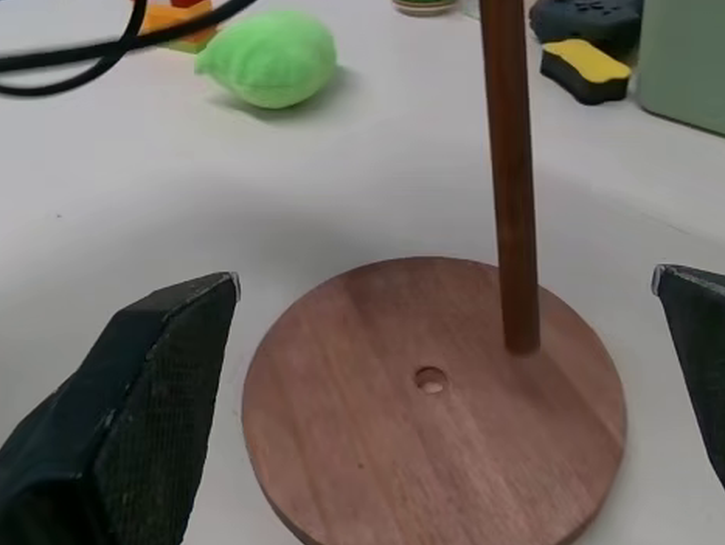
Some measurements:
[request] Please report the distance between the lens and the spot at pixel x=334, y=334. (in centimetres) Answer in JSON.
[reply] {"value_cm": 25.0}
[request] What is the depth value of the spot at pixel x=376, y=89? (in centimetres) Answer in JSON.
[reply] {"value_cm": 45.3}
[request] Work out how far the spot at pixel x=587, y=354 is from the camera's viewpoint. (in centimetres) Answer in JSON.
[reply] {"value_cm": 23.4}
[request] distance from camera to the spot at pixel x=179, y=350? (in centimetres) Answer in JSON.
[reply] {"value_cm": 7.8}
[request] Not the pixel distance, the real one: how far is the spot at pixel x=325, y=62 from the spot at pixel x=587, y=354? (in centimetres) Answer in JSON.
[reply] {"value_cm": 27.9}
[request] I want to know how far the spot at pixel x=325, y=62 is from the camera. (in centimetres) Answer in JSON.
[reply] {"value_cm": 41.8}
